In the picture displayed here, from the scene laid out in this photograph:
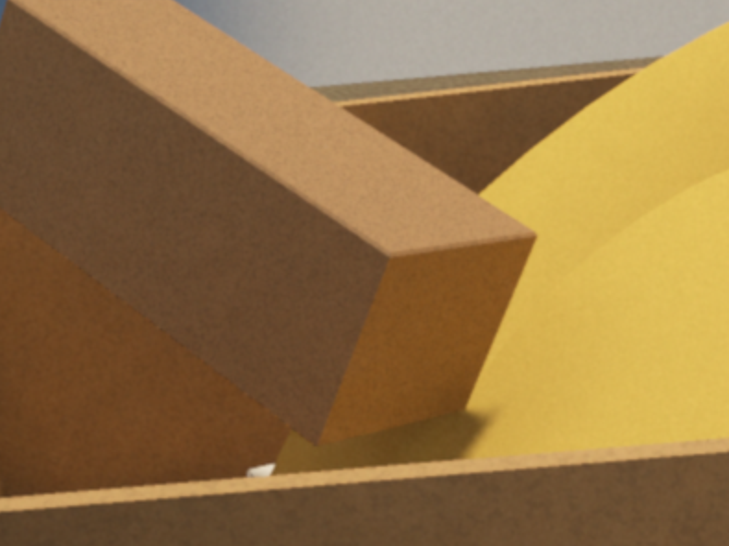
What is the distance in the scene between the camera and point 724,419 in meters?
0.457

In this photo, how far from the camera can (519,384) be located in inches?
20.85

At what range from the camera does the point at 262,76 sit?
55.4cm

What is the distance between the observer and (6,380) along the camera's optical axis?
670mm

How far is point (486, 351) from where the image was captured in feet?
1.743

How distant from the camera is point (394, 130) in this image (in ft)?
2.069

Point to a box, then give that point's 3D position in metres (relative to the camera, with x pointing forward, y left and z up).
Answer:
[242, 213], at (0.500, 0.028, 0.014)

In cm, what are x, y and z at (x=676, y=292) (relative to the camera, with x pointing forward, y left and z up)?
(51.1, -7.5, -0.5)

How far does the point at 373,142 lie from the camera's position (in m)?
0.538

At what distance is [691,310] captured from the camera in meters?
0.500
